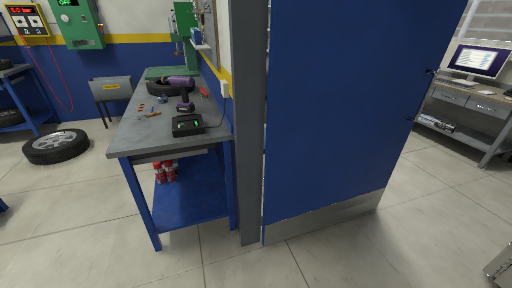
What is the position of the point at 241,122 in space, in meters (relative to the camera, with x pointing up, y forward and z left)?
(0.106, 1.042, 0.071)

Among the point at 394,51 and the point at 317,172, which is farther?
the point at 317,172

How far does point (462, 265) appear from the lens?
1471 millimetres

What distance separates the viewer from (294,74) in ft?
3.116

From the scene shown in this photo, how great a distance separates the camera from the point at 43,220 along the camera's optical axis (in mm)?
1752

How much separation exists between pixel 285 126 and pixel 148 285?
4.324 feet

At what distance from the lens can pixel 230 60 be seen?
3.271 feet

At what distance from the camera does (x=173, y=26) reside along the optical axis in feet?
7.149

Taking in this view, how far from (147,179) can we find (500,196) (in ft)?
11.455

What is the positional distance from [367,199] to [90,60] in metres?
3.912

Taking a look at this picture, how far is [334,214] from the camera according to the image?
169.1 cm

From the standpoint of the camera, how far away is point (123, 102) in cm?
344.6

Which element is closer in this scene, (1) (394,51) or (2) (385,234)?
(1) (394,51)

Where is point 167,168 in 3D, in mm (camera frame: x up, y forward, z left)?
(-203, 1752, 733)

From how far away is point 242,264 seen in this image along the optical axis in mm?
1461

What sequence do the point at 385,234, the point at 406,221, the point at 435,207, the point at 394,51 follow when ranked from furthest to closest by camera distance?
the point at 435,207 → the point at 406,221 → the point at 385,234 → the point at 394,51

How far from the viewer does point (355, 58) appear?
3.359 feet

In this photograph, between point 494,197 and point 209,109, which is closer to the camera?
point 209,109

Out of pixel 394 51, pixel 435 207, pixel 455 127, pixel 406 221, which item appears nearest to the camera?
pixel 394 51

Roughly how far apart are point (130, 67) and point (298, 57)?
3.231 m

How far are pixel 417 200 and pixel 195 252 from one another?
202.2 cm

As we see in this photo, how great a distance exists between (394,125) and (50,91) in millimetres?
4285

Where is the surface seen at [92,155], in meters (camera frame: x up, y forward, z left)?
(-0.139, 2.554, 1.974)
